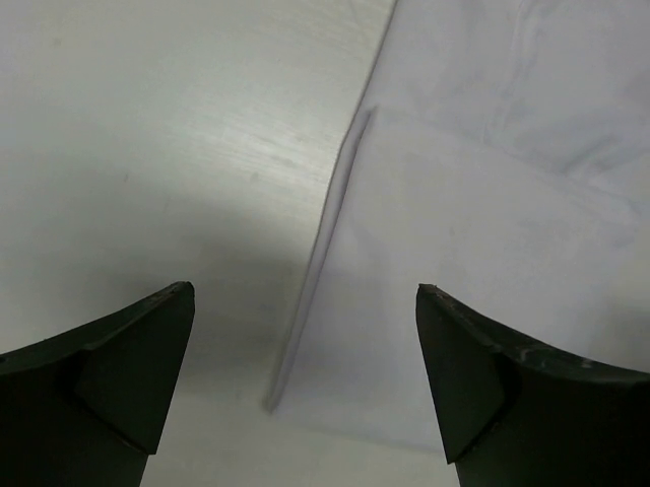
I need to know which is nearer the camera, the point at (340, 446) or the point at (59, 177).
point at (59, 177)
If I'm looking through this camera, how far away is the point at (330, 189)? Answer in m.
0.239
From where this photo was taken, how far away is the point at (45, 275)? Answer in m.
0.216
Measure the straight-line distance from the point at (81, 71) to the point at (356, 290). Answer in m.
0.195
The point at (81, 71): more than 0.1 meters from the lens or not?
yep
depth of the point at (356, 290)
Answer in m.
0.251
